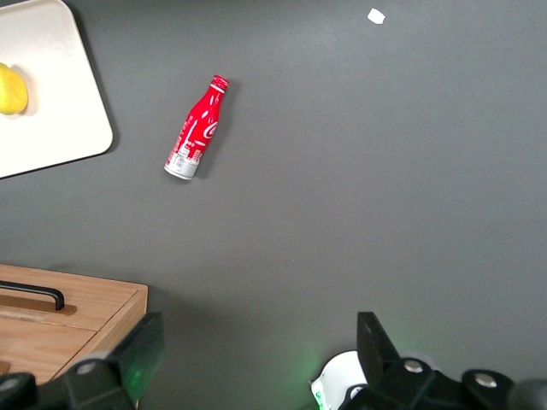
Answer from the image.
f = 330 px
Does the bottle measure less than 5 inches from side to side?
Yes.
What's the distance to the bottle from the camera position in inches?
Around 21.5 inches.
